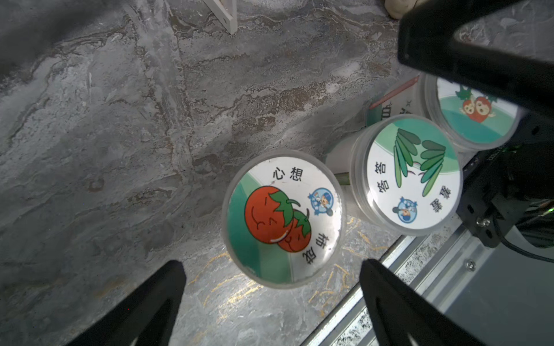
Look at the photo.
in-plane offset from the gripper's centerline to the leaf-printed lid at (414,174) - 4 in right, then 1 in up
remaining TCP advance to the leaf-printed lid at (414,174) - 2 in
